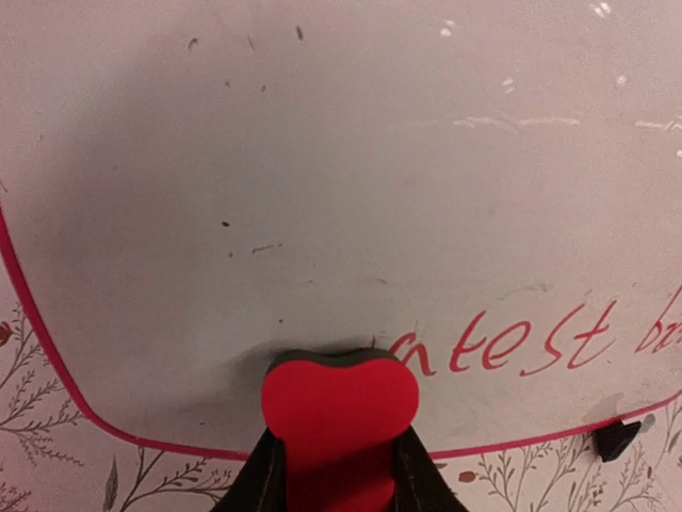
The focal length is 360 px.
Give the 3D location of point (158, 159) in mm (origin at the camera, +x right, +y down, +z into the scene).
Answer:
(-35, -18, 64)

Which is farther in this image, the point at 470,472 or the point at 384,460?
the point at 470,472

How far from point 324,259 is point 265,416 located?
40 millimetres

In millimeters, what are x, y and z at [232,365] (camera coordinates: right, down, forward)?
(-30, 33, 98)

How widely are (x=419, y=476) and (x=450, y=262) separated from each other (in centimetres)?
4.8

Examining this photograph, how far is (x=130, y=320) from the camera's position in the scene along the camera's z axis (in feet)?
0.283

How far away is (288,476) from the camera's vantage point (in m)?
0.078

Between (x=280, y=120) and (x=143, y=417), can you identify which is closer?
(x=280, y=120)

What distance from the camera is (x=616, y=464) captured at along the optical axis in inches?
6.06

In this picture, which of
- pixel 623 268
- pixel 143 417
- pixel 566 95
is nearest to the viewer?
pixel 566 95

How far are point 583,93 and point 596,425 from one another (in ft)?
0.610

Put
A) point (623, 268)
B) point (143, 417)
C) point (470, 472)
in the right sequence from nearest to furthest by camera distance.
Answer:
point (623, 268), point (143, 417), point (470, 472)

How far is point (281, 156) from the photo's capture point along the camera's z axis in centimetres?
6.7

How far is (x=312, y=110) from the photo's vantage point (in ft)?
0.206

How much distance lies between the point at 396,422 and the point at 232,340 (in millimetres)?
47

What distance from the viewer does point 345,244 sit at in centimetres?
7.8

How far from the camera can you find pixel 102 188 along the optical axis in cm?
6.6

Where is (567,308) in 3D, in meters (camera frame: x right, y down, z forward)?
(0.070, 0.018, 0.095)

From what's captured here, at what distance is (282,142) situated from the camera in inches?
2.59

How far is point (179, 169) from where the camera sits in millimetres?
66

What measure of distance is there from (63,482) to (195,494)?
71mm

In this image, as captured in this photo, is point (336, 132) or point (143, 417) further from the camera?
point (143, 417)

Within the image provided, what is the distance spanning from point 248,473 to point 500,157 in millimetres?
85
